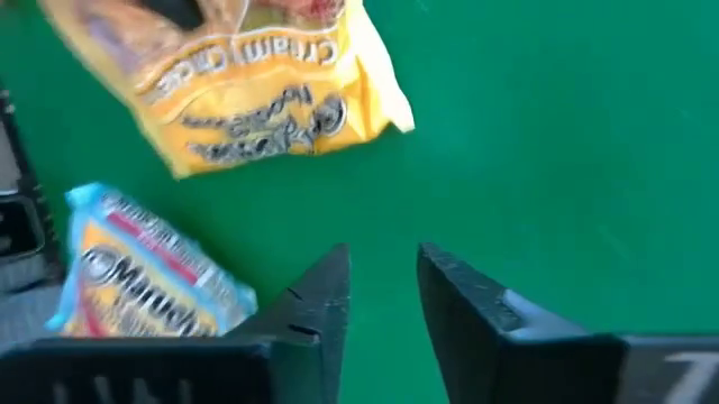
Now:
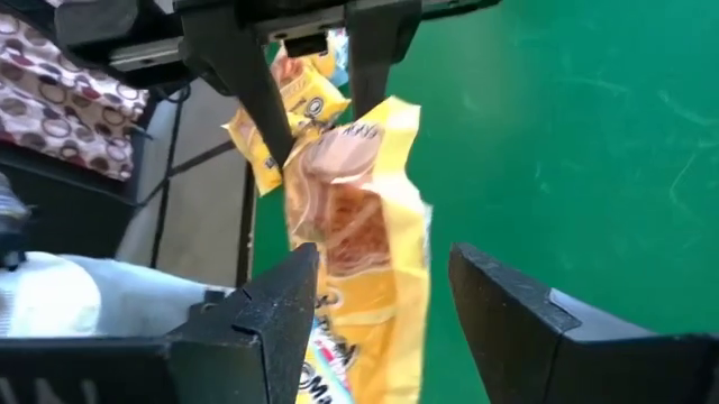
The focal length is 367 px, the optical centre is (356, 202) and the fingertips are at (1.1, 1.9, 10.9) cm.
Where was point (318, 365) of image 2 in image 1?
[121, 244]
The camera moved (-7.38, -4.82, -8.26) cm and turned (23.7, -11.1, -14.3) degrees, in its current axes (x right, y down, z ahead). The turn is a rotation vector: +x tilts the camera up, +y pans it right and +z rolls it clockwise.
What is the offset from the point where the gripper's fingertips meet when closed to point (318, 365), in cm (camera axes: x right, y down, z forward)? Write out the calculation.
In image 1: (121, 244)
Lens distortion: small
Corrected for the turn = (121, 244) rotated by (-23.7, 11.1, 14.3) degrees = (171, 345)
Shift in x = 171 − 318 = -147 px
Pixels from centre = 171 − 356 = -185 px
Depth = (focal length × move right − pixels from centre × move ahead) ÷ shift = (367 × (-7.38) − (-185) × (-8.26)) ÷ (-147) = (-2708.46 − 1528.1) ÷ (-147) = -4236.56 ÷ (-147) = 28.8 cm
Right of the camera = (x − centre x) × depth ÷ focal length = (318 − 356) × 28.8 ÷ 367 = -3.0 cm
Down from the camera = (y − centre y) × depth ÷ focal length = (365 − 202) × 28.8 ÷ 367 = 12.8 cm
From the fingertips = (right, down, depth) − fingertips = (-3.0, 12.8, 28.8) − (1.1, 1.9, 10.9) = (-4.1, 10.9, 17.9) cm
If I closed now, would that point be between the fingertips? no
